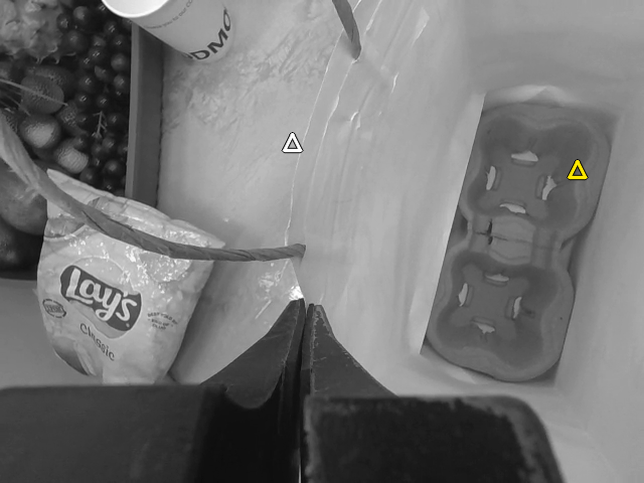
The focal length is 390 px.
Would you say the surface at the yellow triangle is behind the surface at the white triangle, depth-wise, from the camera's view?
nope
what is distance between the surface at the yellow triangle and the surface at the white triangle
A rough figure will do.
~255 millimeters
